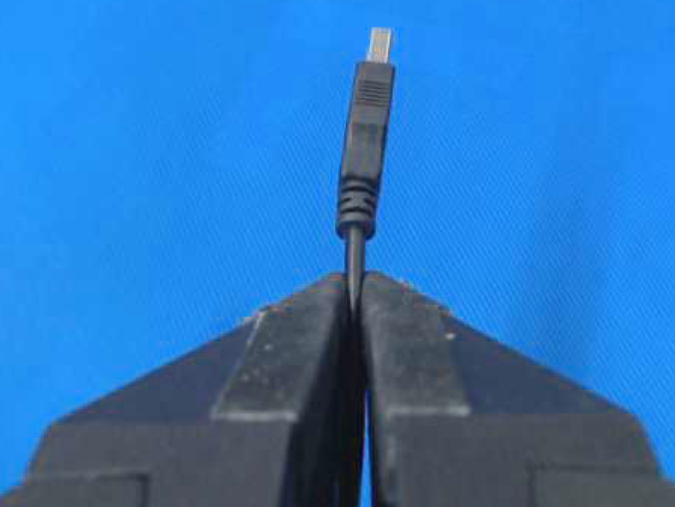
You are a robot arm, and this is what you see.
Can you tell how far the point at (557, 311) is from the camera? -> 9.3in.
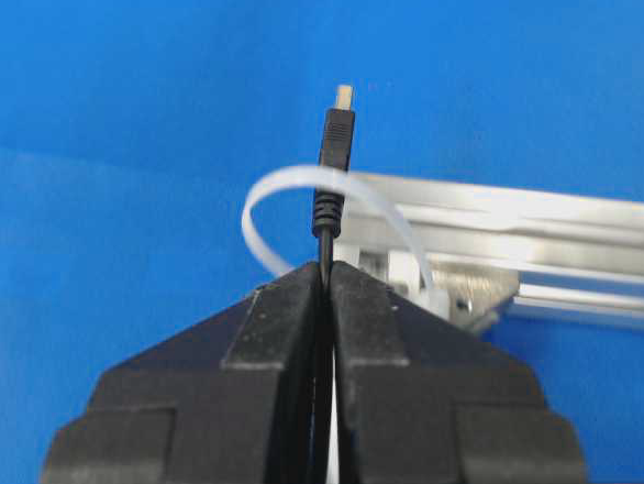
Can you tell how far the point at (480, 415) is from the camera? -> 2.9in.
